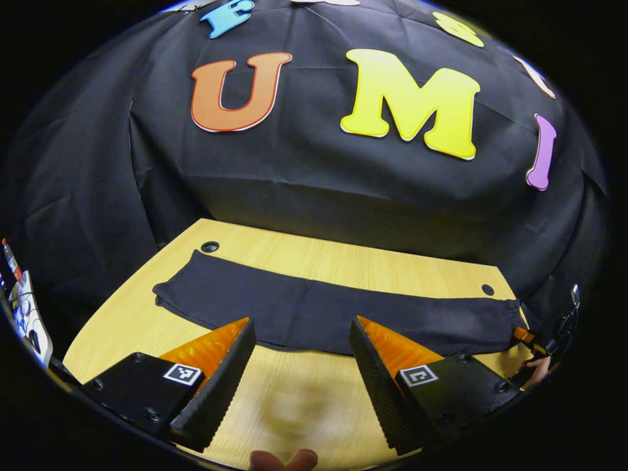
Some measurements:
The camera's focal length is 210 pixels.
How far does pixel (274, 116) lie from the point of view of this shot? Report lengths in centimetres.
42.5 centimetres
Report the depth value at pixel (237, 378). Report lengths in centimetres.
8.9 centimetres
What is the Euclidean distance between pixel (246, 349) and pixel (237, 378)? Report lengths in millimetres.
28 millimetres
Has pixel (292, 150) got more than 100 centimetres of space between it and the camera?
no
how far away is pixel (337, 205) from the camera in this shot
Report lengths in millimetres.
526 millimetres
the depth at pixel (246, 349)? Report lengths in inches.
4.6 inches
